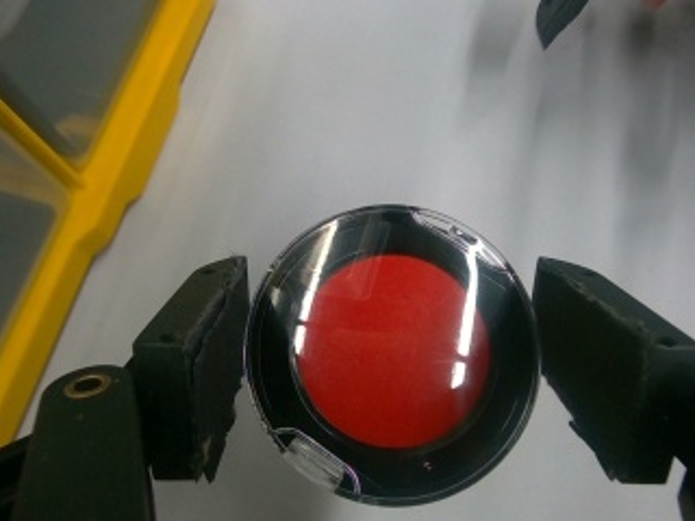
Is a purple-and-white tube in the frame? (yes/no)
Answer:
no
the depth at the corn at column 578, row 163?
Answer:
not visible
